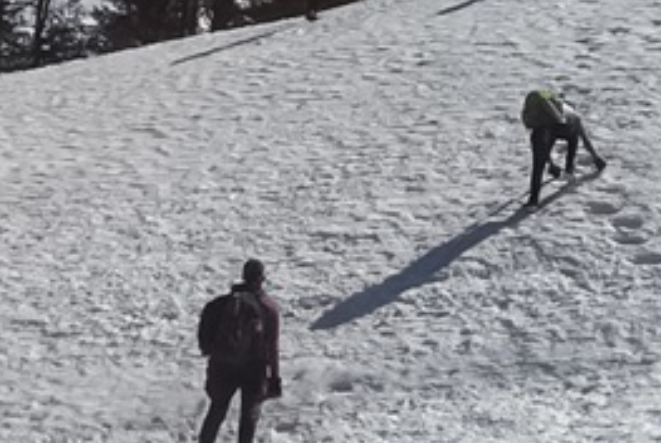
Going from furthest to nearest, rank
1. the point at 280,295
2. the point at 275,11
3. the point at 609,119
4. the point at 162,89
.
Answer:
1. the point at 275,11
2. the point at 162,89
3. the point at 609,119
4. the point at 280,295

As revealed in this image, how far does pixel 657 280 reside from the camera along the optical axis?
50.9 feet

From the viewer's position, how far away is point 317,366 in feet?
48.9

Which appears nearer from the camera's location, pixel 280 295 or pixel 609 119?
pixel 280 295

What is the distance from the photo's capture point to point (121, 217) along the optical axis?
1942 centimetres

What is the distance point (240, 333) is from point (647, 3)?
13.7 m

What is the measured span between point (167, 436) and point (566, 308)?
397 cm

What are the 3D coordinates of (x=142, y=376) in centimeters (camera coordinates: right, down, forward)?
(-173, 142, 1522)

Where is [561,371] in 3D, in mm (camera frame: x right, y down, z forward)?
(2027, 1316, 14117)

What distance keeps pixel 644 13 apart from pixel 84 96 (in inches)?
346

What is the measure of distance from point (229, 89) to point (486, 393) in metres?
11.5

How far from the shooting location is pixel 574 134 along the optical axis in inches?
710

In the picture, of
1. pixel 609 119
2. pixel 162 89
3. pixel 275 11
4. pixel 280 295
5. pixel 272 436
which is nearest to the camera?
pixel 272 436

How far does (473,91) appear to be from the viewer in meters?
22.2

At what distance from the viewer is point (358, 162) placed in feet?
66.1

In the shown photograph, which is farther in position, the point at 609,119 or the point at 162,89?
the point at 162,89

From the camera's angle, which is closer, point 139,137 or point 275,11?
point 139,137

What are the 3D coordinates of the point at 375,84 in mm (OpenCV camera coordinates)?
(650, -1975, 23292)

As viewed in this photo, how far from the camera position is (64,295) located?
17363 mm

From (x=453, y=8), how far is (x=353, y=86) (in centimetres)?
468

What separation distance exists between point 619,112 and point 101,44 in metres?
26.3

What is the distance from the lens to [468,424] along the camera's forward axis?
1334cm

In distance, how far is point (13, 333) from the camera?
16.6 m
